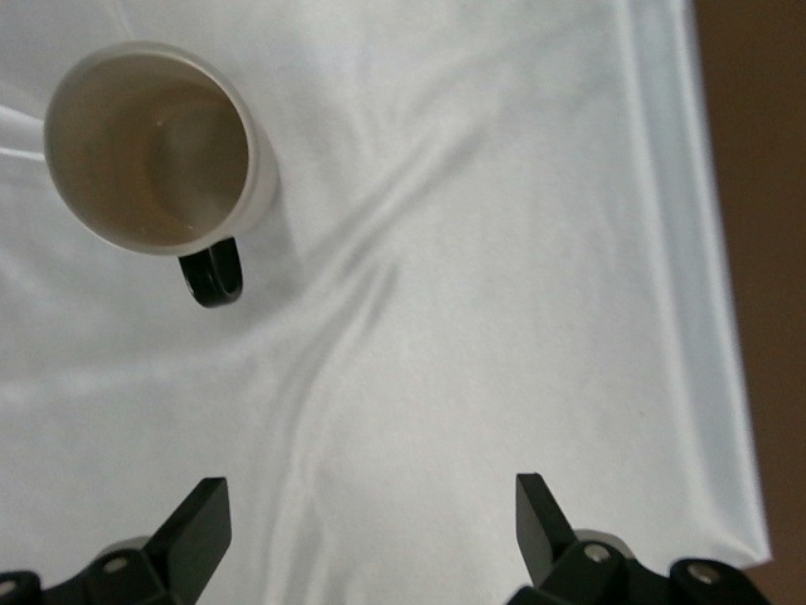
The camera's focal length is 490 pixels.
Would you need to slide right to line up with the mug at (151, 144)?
No
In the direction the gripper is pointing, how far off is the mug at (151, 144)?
5.8 in
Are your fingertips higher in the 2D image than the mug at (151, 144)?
No
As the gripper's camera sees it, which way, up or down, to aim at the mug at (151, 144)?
Up
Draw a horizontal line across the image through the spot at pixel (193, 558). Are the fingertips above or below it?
Above
